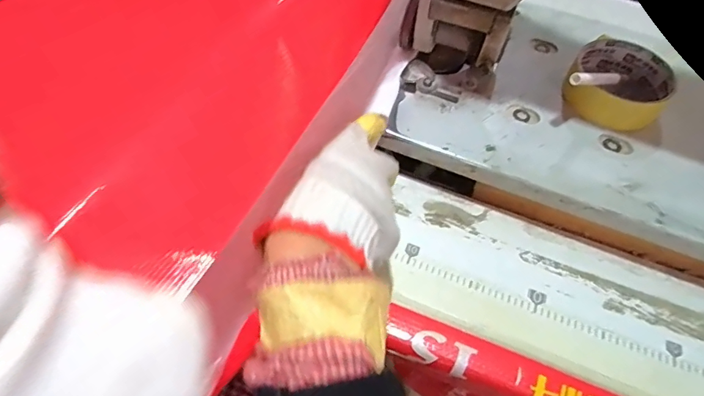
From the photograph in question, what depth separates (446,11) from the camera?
34.9 centimetres

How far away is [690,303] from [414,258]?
217mm

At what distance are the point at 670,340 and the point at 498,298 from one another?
0.13m

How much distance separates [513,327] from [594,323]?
0.06 meters

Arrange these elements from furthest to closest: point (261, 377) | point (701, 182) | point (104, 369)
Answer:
point (701, 182) → point (261, 377) → point (104, 369)

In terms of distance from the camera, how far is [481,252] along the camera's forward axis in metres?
0.37

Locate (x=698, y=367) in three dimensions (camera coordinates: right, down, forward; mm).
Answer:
(248, 121, 326)

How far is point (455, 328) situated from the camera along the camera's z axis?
327mm

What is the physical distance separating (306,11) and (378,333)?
7.98 inches

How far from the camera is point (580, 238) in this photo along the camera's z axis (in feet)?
1.25

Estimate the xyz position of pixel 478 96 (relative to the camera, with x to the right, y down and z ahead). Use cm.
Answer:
(10.9, -8.7, 39.3)

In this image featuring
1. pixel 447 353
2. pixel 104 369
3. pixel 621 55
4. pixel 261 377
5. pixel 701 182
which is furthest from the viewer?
pixel 621 55

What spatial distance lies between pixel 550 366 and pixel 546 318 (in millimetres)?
37

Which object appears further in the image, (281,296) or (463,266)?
(463,266)

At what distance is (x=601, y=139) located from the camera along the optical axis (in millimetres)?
374

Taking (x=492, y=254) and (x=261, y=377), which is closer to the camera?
(x=261, y=377)

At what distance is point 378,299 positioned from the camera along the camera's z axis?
23.4 cm

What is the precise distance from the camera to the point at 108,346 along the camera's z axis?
12.4 centimetres

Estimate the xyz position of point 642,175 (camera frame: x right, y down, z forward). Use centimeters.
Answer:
(22.5, -1.7, 35.2)

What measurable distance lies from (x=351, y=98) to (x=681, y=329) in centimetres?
30.9

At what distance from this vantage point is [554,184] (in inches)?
13.52

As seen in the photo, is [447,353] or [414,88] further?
[414,88]

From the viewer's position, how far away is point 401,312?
333mm
